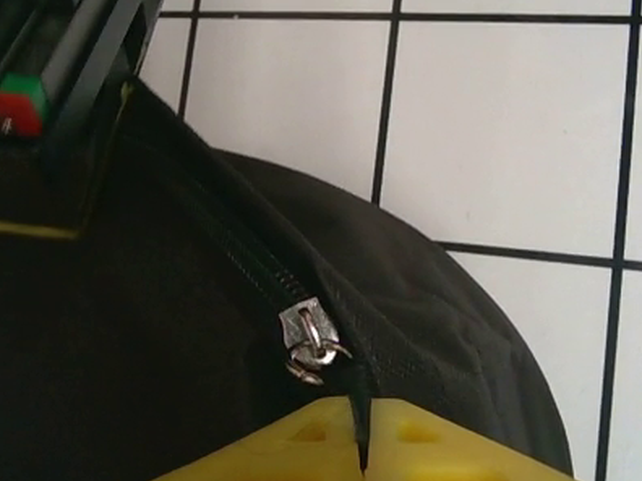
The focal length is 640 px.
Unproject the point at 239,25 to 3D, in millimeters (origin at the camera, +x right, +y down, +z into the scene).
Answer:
(-39, -103, 303)

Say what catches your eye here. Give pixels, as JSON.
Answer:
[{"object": "little metal slider", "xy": [308, 340]}]

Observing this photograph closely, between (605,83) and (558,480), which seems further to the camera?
(605,83)

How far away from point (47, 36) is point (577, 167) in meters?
0.213

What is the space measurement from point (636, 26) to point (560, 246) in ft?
0.314

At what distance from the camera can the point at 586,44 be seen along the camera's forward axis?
25.6cm

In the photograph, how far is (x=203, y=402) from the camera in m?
0.221

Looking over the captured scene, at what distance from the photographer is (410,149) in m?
0.275

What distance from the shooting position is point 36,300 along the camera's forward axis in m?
0.227

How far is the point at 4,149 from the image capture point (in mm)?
101

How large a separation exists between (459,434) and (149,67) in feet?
0.911

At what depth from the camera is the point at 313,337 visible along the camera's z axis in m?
0.129

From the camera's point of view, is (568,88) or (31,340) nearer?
(31,340)

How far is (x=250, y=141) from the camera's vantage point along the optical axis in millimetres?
298

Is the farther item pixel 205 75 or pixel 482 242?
pixel 205 75

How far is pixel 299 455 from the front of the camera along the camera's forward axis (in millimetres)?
76

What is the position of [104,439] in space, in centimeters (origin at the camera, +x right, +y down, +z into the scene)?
(-7.5, 6.9, 23.2)

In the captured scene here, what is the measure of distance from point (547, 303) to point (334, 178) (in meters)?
0.104
